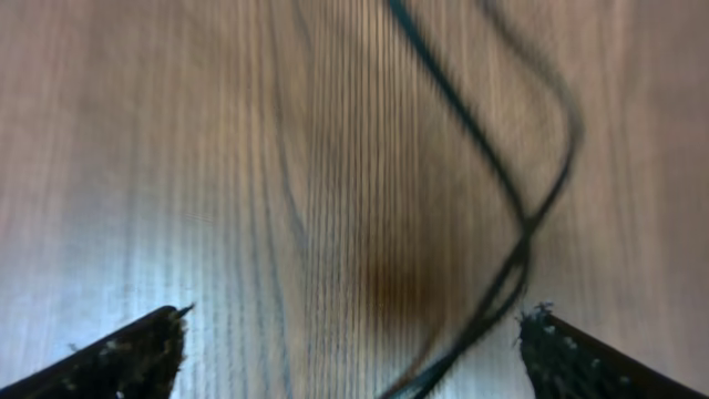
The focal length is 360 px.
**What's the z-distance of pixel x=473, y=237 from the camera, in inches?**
~6.6in

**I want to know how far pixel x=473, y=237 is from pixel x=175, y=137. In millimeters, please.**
~155mm

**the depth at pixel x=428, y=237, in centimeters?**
~17.0cm

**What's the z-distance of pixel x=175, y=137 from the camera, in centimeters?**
~18.2cm

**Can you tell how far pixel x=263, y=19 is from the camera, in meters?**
~0.190m

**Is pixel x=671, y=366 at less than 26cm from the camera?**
yep

